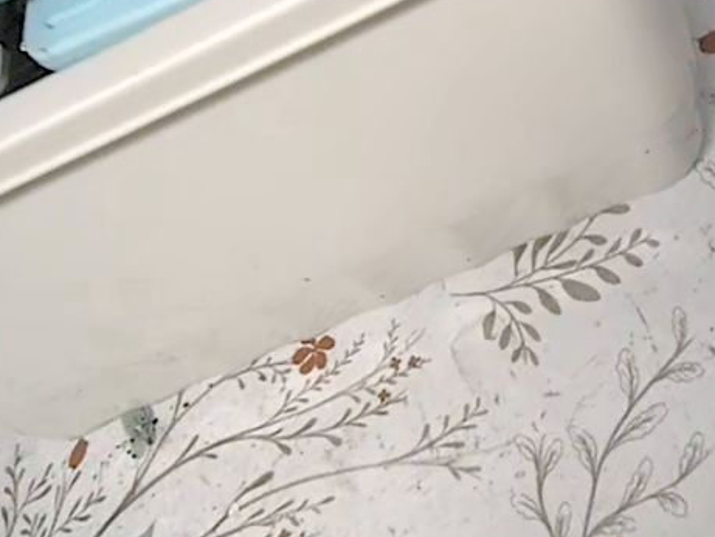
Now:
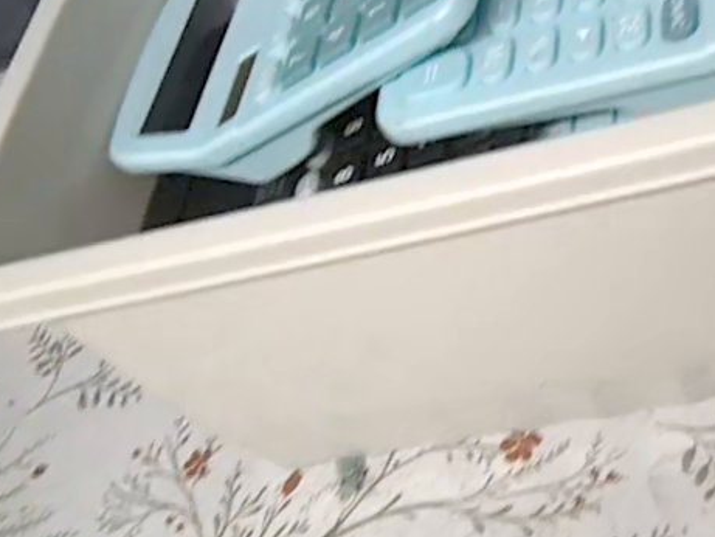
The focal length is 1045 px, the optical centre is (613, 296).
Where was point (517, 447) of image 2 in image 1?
[310, 356]
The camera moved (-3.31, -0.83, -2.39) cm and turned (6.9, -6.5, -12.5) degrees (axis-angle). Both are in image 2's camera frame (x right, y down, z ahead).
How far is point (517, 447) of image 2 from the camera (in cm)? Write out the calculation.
In image 1: (310, 356)
Lens distortion: small, but non-square pixels can throw off triangulation
Depth by eye ~ 37.7 cm
